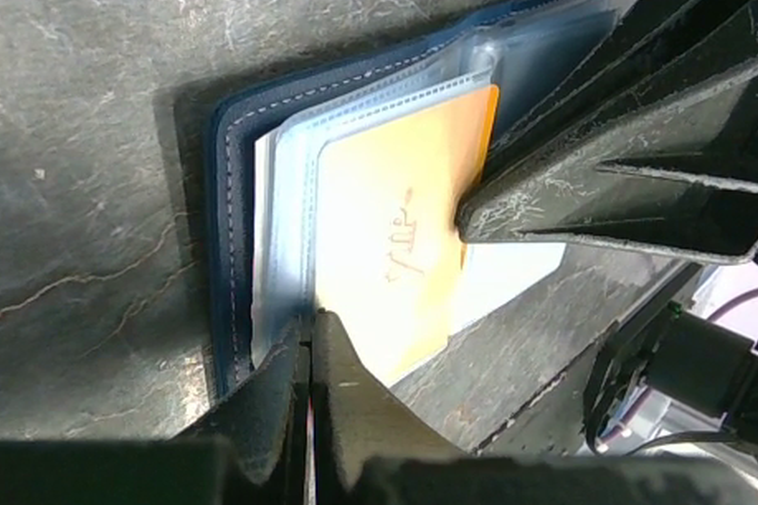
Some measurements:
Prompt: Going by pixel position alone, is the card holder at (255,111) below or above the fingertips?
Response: Above.

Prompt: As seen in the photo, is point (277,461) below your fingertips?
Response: Yes.

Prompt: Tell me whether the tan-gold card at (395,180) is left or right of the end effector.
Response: Right.

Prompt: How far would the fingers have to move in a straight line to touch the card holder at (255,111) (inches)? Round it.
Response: 2in.

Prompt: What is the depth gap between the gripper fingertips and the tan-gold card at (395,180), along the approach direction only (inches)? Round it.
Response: 1in.

